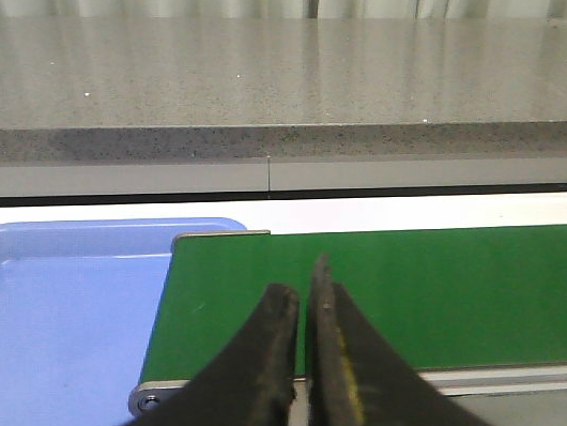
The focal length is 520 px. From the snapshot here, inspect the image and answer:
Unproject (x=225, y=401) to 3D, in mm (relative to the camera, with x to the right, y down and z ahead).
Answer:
(-8, 25, 71)

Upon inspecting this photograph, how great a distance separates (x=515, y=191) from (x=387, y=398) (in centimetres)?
61.3

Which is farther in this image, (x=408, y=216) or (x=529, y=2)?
(x=529, y=2)

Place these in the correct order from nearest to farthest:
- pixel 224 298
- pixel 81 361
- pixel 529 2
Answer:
pixel 224 298 → pixel 81 361 → pixel 529 2

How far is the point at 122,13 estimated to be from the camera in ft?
3.627

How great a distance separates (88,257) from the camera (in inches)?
20.49

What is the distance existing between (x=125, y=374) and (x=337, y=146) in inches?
12.71

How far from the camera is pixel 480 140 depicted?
1.905ft

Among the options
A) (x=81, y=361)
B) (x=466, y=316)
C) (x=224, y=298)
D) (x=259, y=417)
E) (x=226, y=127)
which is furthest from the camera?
(x=226, y=127)

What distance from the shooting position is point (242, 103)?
2.087 feet

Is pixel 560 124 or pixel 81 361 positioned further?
pixel 560 124

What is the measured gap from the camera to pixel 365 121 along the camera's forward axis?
58.4cm

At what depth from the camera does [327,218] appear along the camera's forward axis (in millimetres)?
584

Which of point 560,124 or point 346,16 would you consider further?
point 346,16

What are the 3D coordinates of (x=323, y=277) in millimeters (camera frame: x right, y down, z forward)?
(9, 14, 117)

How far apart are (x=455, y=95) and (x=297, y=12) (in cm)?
51.1

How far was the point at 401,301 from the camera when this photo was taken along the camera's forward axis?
0.360 m

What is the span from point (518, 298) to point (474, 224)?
0.725ft

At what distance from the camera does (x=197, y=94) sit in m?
0.660

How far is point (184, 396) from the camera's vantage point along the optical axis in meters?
0.073

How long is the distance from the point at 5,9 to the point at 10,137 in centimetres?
68.7

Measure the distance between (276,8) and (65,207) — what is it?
0.664 meters

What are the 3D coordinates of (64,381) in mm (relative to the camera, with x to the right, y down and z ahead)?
(-156, 120, 391)
